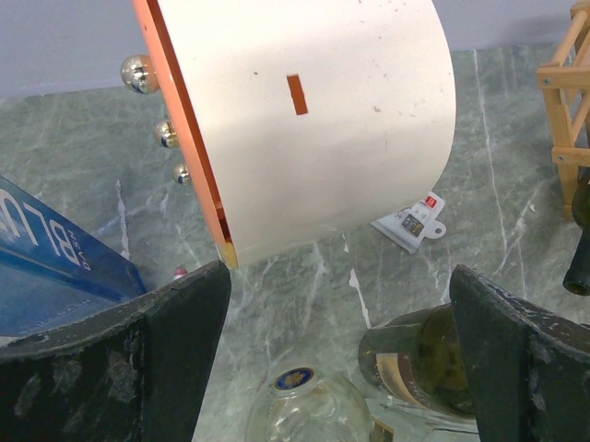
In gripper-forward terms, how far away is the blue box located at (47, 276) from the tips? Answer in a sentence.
The remaining forward travel before the fingers are even with the blue box located at (47, 276) is 2.7 cm.
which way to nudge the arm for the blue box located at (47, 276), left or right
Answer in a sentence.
Aligning the TCP with the blue box located at (47, 276) requires a shift to the left.
